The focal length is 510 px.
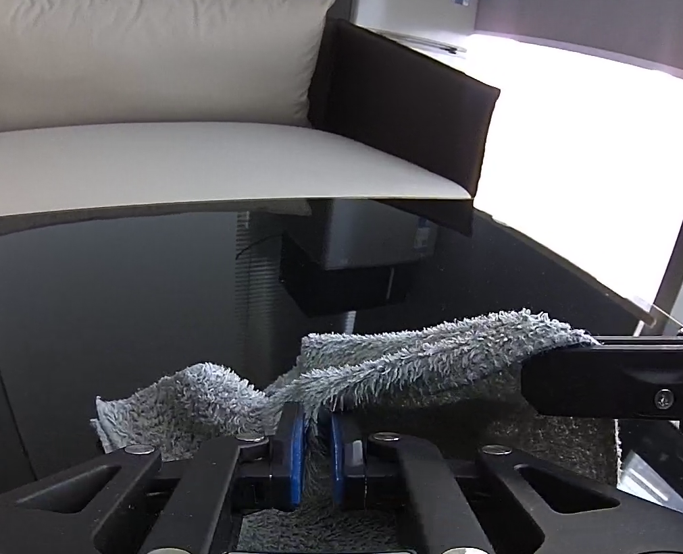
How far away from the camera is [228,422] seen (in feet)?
0.603

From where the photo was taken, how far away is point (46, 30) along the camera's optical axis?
877 millimetres

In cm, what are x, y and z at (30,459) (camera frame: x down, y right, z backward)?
(8.1, -13.8, -18.4)

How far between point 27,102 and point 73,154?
366 mm

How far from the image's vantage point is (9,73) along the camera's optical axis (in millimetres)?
873

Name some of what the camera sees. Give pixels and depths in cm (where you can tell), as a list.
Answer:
- glossy black glass table (5, 335)
- fluffy grey terry towel (411, 355): 14.0 cm

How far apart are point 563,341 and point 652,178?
1.219 meters

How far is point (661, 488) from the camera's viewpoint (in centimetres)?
21.4

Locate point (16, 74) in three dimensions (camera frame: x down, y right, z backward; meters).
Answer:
(-0.455, -0.708, -0.882)

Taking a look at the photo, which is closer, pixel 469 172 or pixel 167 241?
pixel 167 241

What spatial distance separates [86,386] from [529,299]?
1.095ft

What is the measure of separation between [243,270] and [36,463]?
0.220 metres

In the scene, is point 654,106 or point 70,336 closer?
point 70,336

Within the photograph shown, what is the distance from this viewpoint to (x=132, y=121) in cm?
104.9

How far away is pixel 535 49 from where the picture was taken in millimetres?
1320

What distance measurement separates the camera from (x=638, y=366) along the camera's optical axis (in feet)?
0.386

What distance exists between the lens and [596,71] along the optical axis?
3.794 feet

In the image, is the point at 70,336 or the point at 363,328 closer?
the point at 70,336
